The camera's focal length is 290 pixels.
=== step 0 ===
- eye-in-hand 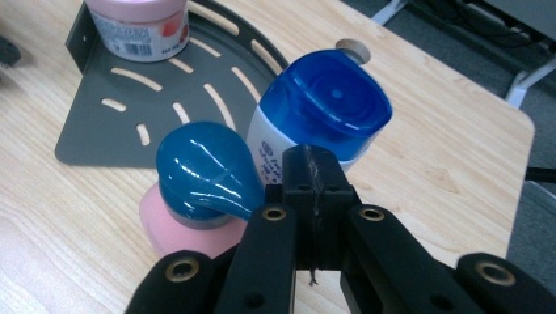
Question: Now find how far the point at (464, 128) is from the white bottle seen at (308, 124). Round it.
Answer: roughly 13 in

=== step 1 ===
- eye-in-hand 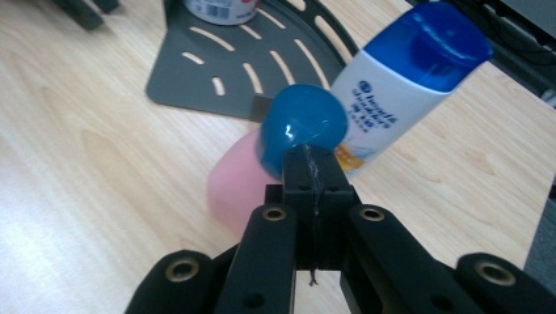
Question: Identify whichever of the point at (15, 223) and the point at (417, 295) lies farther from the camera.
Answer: That would be the point at (15, 223).

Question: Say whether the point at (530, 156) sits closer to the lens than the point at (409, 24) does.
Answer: Nope.

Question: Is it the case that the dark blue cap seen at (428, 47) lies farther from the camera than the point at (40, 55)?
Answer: Nope.

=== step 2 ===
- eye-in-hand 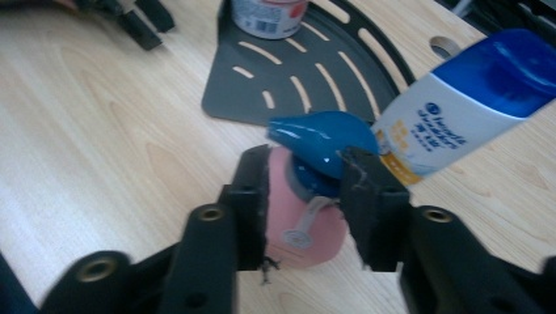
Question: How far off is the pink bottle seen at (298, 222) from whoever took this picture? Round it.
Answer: Estimated at 6 in.

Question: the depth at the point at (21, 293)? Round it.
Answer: Somewhere near 8 in.

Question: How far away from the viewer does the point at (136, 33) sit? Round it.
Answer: Its depth is about 11 in.

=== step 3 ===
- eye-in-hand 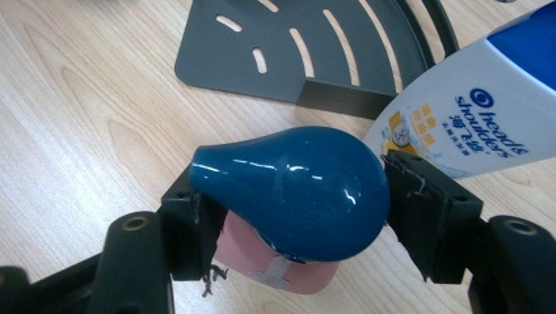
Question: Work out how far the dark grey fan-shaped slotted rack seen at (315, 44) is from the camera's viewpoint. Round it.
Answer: Maybe 10 in.

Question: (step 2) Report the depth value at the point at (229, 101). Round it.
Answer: 12 in from the camera.

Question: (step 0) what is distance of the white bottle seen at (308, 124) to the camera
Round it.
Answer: 4 in, roughly.

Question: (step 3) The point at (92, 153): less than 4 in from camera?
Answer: Nope.

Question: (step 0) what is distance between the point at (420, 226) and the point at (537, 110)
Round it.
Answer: The distance is about 67 in.

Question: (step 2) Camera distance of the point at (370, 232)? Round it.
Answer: Somewhere near 3 in.

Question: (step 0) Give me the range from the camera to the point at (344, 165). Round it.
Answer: About 4 in from the camera.

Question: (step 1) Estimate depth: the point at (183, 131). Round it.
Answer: Close to 10 in.

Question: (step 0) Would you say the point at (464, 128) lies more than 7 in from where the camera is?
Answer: Yep.

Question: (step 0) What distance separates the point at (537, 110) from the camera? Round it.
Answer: Around 57 in.

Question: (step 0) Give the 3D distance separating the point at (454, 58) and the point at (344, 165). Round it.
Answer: My estimate is 69 in.

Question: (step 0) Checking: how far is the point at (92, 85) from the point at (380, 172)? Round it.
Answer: 12 in

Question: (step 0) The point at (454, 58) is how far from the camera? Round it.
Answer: 59 in.

